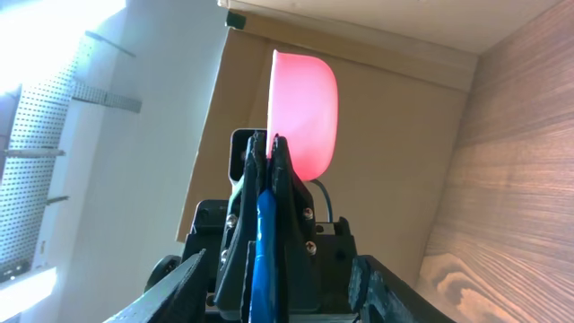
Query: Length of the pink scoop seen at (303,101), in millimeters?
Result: 62 mm.
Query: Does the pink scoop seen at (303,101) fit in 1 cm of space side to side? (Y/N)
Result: N.
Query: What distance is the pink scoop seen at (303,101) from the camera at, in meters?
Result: 0.136 m.
